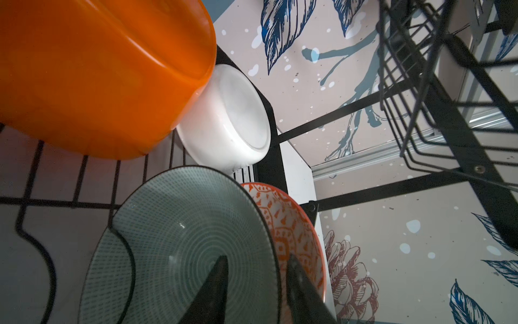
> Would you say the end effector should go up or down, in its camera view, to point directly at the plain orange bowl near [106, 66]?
up
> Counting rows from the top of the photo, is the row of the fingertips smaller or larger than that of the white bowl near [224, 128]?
larger
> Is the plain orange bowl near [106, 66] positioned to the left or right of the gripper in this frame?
left
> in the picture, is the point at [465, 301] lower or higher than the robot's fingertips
lower
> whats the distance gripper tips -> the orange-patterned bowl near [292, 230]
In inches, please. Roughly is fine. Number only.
2
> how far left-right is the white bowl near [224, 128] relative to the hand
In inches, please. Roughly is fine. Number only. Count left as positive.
1
